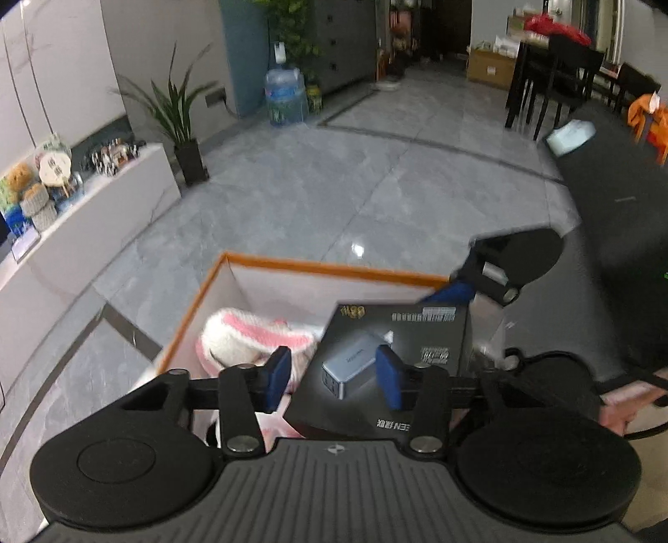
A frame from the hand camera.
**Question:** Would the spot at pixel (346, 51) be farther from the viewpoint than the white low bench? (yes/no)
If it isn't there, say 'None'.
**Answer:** yes

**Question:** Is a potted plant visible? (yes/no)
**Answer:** yes

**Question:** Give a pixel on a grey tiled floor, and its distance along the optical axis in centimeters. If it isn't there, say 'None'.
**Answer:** (334, 188), 117.4 centimeters

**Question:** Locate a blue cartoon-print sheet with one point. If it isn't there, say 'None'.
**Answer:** None

